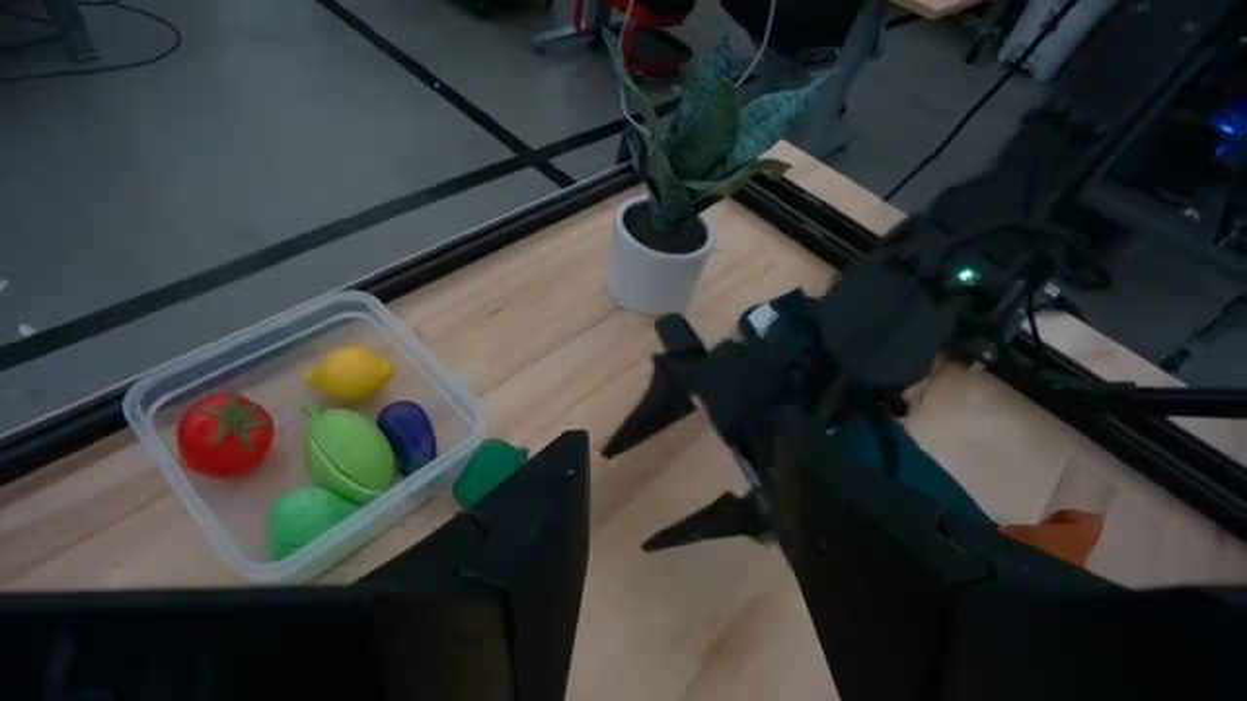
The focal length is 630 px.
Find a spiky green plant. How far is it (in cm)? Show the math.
Position in the image: (694, 156)
Opposite edges: (632, 133), (812, 91)
Size in pixels = √((812 − 632)² + (133 − 91)²) = 185 px
Real size ≈ 15.0 cm
Depth = focal length × real size ÷ size in pixels = 630 × 15.0 ÷ 185 = 51.1 cm
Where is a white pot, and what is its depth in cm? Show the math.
Position in the image: (651, 275)
Opposite edges: (612, 245), (701, 276)
Size in pixels = √((701 − 612)² + (276 − 245)²) = 94 px
Real size ≈ 8.8 cm
Depth = focal length × real size ÷ size in pixels = 630 × 8.8 ÷ 94 = 59.0 cm
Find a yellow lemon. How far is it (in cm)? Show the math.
Position in the image: (353, 370)
Opposite edges: (328, 396), (371, 353)
Size in pixels = √((371 − 328)² + (396 − 353)²) = 61 px
Real size ≈ 4.3 cm
Depth = focal length × real size ÷ size in pixels = 630 × 4.3 ÷ 61 = 44.4 cm
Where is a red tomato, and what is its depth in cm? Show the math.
Position in the image: (226, 421)
Opposite edges: (226, 394), (226, 476)
Size in pixels = 476 − 394 = 82 px
Real size ≈ 5.3 cm
Depth = focal length × real size ÷ size in pixels = 630 × 5.3 ÷ 82 = 40.7 cm
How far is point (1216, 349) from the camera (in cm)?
215.8
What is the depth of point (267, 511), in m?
0.42
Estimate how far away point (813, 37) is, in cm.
248.6
